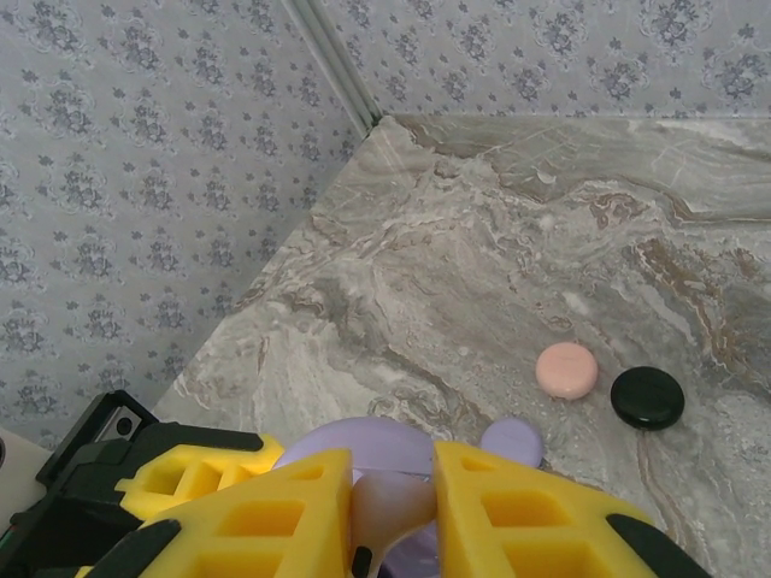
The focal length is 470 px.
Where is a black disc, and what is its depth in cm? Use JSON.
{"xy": [647, 397], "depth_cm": 34.6}
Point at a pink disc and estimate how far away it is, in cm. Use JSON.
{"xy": [565, 370], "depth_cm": 38.6}
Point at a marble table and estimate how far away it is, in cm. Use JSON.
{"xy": [482, 241], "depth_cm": 53.5}
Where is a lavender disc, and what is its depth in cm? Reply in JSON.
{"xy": [515, 441], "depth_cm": 37.1}
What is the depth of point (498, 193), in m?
0.570
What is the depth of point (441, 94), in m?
0.715
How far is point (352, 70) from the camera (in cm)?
77.6
